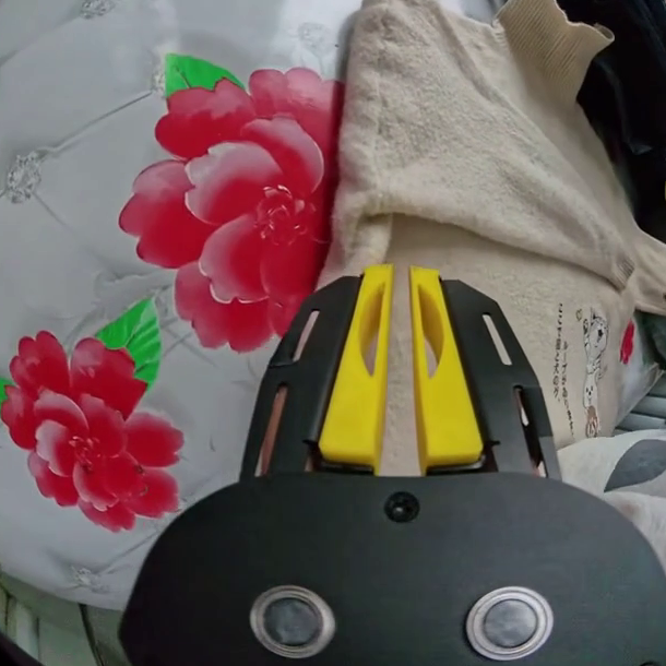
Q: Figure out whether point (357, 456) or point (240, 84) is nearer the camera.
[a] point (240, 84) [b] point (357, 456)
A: [b] point (357, 456)
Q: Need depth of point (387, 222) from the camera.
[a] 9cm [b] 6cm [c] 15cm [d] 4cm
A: [c] 15cm
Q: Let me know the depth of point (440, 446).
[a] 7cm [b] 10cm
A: [a] 7cm
